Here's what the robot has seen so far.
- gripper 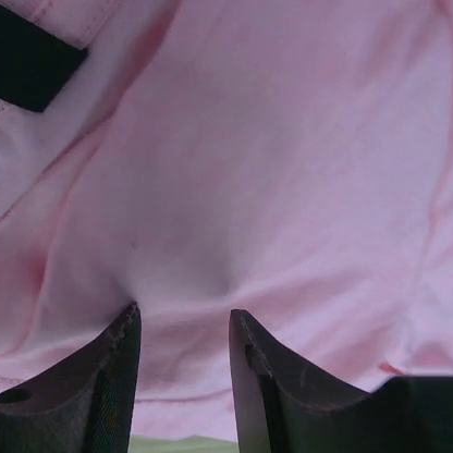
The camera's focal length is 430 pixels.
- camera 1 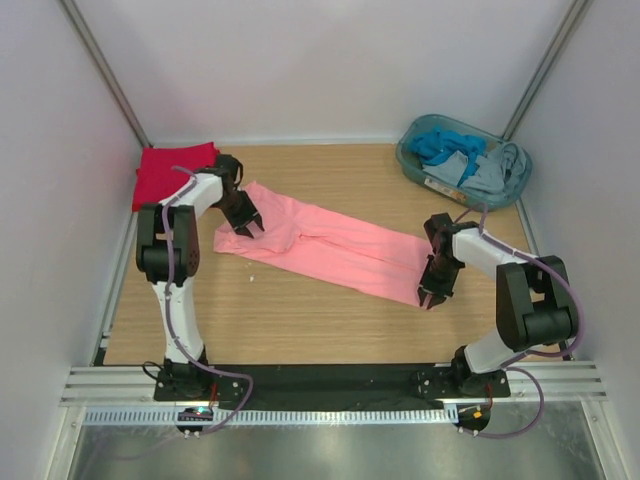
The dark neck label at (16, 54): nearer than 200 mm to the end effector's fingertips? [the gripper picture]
yes

